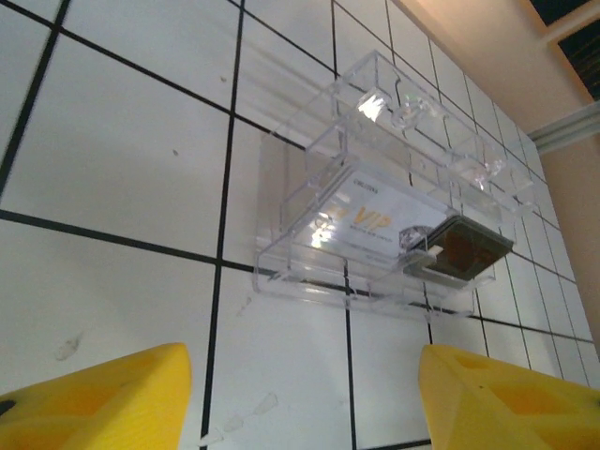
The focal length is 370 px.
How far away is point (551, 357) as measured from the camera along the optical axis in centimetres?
46.8

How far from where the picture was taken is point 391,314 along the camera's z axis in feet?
0.93

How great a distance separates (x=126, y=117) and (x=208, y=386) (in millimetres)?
141

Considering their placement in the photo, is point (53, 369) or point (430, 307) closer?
point (53, 369)

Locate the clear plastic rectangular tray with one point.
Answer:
(300, 286)

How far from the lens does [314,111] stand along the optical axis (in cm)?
29.7

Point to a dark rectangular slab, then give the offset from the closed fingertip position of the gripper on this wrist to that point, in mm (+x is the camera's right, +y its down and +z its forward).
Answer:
(464,247), offset (117, -19, 169)

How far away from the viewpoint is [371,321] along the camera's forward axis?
0.872ft

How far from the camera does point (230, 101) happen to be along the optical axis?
0.24m

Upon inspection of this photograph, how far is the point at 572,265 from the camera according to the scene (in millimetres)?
694

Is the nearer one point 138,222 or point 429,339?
point 138,222

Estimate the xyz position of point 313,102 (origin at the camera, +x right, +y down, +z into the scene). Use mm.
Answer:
(12, -101, 300)

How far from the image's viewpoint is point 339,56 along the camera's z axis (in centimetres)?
35.0

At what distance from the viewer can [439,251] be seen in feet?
0.85

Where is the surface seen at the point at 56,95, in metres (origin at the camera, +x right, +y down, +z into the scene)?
(-0.112, -0.061, 0.171)

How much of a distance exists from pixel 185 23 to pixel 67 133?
115 millimetres

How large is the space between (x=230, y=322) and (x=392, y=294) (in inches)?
5.64

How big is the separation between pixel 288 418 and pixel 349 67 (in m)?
0.31
